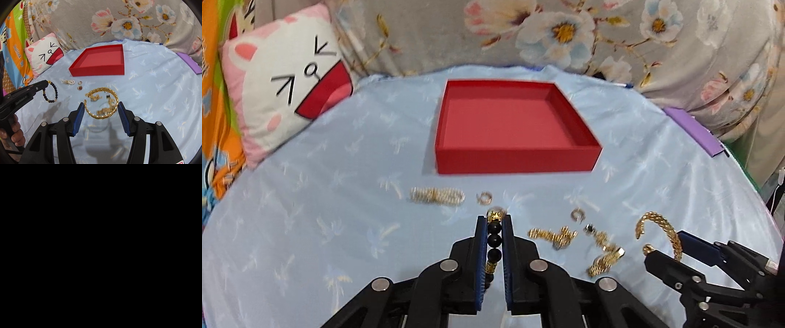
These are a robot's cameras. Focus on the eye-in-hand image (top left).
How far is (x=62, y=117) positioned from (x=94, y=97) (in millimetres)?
126

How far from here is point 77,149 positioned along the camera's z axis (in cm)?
13.4

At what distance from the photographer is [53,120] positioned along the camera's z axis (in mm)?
206

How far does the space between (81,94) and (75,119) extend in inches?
7.59

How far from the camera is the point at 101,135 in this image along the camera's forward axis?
0.514 feet

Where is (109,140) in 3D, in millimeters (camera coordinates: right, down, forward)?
(18, 126, 144)

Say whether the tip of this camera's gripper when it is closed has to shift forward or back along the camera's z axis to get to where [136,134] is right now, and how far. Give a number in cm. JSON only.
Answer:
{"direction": "back", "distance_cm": 7.5}

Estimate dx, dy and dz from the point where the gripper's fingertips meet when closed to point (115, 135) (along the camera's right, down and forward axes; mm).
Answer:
(31, 80, 21)

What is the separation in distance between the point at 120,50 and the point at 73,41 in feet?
1.422

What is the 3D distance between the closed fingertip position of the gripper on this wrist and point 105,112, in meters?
0.071

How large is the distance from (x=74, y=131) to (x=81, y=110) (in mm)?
39

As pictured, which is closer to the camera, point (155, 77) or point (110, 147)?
point (110, 147)

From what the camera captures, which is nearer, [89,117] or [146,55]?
[89,117]

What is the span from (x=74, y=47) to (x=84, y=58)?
0.306 m

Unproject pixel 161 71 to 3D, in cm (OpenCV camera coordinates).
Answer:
(25.5, -5.6, 25.9)

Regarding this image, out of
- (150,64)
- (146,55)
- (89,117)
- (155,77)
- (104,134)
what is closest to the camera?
(104,134)

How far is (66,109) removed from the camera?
231mm

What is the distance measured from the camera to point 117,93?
0.239 m

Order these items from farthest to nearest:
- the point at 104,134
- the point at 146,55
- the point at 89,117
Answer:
the point at 146,55
the point at 89,117
the point at 104,134

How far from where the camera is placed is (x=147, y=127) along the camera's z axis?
6.5 cm

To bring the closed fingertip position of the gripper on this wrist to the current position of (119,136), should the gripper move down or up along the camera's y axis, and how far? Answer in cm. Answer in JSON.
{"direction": "down", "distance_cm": 8.0}

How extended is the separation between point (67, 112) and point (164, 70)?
1.371 ft

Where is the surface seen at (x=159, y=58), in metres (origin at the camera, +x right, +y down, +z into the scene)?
(0.316, -0.145, 0.325)

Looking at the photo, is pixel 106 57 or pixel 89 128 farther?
pixel 106 57

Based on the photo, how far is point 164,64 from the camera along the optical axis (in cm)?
28.3

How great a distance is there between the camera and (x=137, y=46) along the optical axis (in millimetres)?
409

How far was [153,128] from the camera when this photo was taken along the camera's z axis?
0.200 ft
